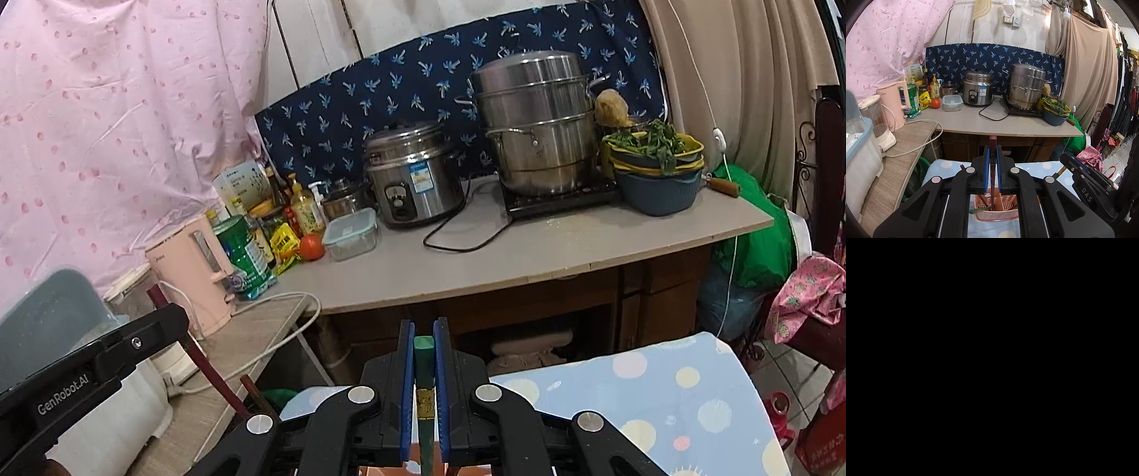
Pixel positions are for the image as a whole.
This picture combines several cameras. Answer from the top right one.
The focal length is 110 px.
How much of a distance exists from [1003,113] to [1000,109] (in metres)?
0.075

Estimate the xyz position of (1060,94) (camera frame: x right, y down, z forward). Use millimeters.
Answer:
(711, -251, 1011)

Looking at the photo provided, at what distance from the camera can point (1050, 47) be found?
0.937 m

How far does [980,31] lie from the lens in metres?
0.884

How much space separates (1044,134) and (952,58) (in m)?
1.020

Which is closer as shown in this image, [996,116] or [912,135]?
[912,135]

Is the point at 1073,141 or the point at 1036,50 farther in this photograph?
the point at 1036,50

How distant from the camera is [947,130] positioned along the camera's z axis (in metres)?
0.579

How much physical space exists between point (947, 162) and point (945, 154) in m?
0.458

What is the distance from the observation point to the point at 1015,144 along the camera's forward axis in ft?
2.644

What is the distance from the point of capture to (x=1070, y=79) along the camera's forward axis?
897mm

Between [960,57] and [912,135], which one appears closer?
[912,135]

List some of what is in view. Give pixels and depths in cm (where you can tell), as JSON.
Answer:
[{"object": "red tomato", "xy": [936, 103], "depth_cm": 75.6}, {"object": "steel rice cooker", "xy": [978, 90], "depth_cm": 78.9}, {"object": "pink electric kettle", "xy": [895, 104]}, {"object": "pink perforated plastic utensil basket", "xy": [997, 213], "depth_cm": 18.0}, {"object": "dark maroon chopstick", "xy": [992, 164], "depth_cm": 11.8}, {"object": "grey counter", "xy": [1010, 124], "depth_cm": 70.5}]

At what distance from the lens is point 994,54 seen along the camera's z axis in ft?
3.015

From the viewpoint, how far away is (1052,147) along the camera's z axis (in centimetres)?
88.8

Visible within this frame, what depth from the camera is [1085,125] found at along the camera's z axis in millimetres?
1057

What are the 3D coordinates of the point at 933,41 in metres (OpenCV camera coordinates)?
(-0.631, -0.824, 0.867)

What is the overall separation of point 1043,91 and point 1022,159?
66.3cm
